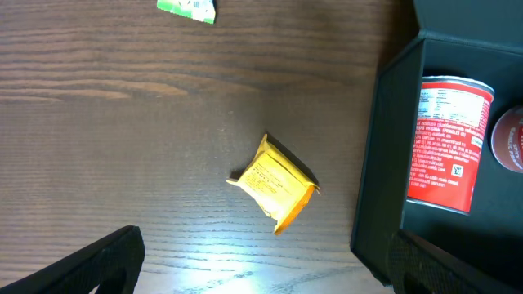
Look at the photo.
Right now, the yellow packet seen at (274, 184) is 5.7 in from the gripper tips.
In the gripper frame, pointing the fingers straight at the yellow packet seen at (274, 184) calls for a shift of 0.4 in right and 2.5 in down.
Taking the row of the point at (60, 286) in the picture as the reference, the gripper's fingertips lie above it.
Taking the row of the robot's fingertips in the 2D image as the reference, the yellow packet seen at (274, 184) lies above it.
